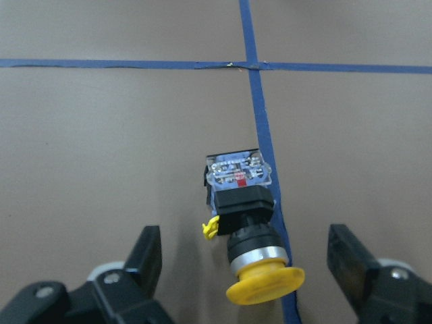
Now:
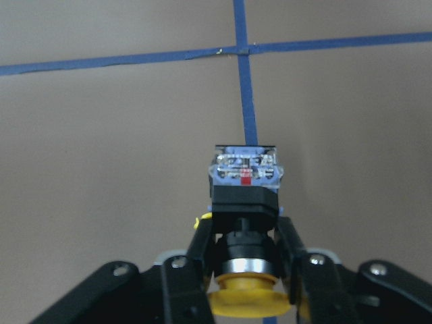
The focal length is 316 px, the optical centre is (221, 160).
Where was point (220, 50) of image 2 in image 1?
[230, 64]
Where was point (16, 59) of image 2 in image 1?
[11, 54]
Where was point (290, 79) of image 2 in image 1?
[302, 93]
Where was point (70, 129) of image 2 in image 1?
[58, 122]
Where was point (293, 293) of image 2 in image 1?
on the gripper
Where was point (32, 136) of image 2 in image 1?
[11, 126]
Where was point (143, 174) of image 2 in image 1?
[139, 172]
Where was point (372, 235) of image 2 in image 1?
[412, 252]
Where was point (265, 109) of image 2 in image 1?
[279, 117]
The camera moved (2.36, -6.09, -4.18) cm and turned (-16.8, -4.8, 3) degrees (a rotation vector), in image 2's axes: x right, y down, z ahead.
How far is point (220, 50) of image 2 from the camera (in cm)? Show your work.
In image 1: (230, 64)
Lens distortion: small
Corrected for the turn = (230, 64) rotated by (16.8, 4.8, -3) degrees = (252, -53)
Shift in y = -53 - 50 = -103 px
Pixels from centre = -53 - 160 = -213 px
Depth = (focal length × move down - pixels from centre × move ahead) / shift = (316 × (-6.09) - (-213) × (-4.18)) / (-103) = (-1924.44 - 890.34) / (-103) = -2814.78 / (-103) = 27.3 cm
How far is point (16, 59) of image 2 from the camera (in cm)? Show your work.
In image 1: (11, 54)
Lens distortion: small
Corrected for the turn = (11, 54) rotated by (16.8, 4.8, -3) degrees = (12, -42)
Shift in y = -42 - 59 = -101 px
Pixels from centre = -42 - 160 = -202 px
Depth = (focal length × move down - pixels from centre × move ahead) / shift = (316 × (-6.09) - (-202) × (-4.18)) / (-101) = (-1924.44 - 844.36) / (-101) = -2768.8 / (-101) = 27.4 cm
